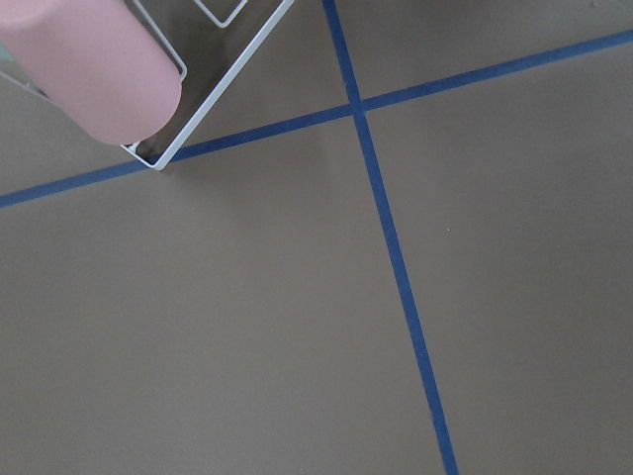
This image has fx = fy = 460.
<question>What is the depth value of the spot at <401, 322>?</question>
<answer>about 36.9 cm</answer>
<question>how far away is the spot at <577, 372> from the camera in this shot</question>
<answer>about 36.0 cm</answer>
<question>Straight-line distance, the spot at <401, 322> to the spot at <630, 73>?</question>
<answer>about 27.1 cm</answer>
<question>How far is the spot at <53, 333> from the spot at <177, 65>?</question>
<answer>about 24.6 cm</answer>
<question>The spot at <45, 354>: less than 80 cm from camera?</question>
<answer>yep</answer>
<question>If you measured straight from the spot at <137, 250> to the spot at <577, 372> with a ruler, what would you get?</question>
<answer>about 36.6 cm</answer>
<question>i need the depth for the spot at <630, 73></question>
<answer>about 36.6 cm</answer>
